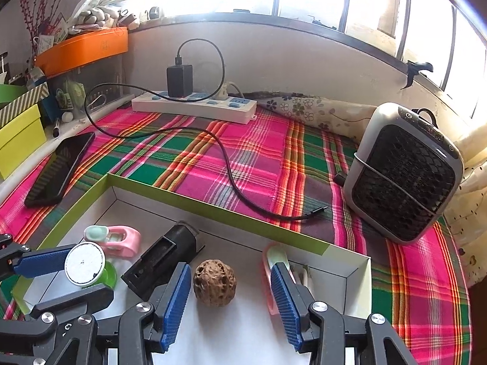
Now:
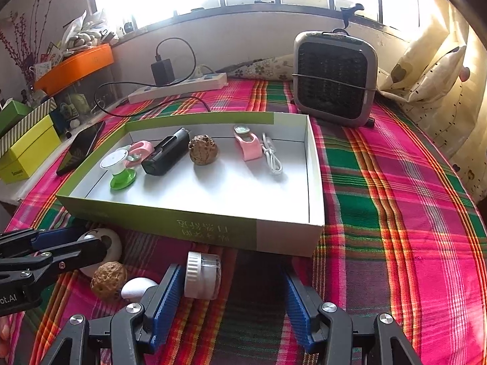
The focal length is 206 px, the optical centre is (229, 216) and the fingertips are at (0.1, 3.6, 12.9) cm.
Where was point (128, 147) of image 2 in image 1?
[105, 230]
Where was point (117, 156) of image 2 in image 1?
[88, 262]
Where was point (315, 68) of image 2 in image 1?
[389, 163]
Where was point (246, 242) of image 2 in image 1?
out of view
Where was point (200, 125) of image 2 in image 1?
[214, 221]
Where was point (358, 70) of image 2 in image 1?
[439, 187]
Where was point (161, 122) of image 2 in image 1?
[158, 194]
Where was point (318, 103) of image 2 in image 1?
[373, 207]
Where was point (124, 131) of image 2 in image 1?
[106, 182]
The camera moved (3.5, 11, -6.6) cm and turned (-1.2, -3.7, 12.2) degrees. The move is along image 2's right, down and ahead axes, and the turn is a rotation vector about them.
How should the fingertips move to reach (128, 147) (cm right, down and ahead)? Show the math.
Same point in image 1: (105, 230)
Lens distortion: too large to triangulate
Depth ≈ 21.3 cm
Right of the camera ≈ -11.9 cm
Down from the camera ≈ -8.2 cm
Offset = (right, down, depth) - fingertips = (-11.9, -8.2, 21.3) - (0.1, 3.6, 12.9) = (-12.0, -11.8, 8.4) cm
Between the fingers? no
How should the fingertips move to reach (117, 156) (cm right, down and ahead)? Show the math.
Same point in image 1: (88, 262)
Lens distortion: too large to triangulate
Depth ≈ 18.3 cm
Right of the camera ≈ -11.6 cm
Down from the camera ≈ -6.2 cm
Offset = (right, down, depth) - fingertips = (-11.6, -6.2, 18.3) - (0.1, 3.6, 12.9) = (-11.7, -9.8, 5.4) cm
Between the fingers? no
